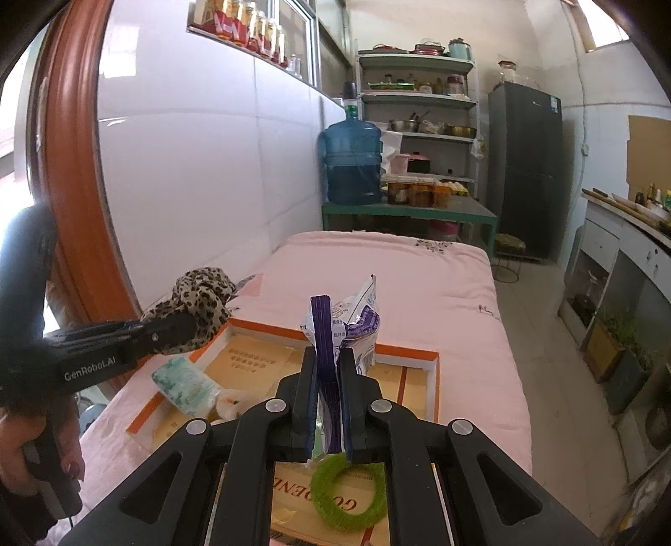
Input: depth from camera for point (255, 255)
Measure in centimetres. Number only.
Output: 65.8
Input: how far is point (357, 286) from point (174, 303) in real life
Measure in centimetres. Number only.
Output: 36.2
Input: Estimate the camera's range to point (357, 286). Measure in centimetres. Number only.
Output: 49.3
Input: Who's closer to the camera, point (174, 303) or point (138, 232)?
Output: point (174, 303)
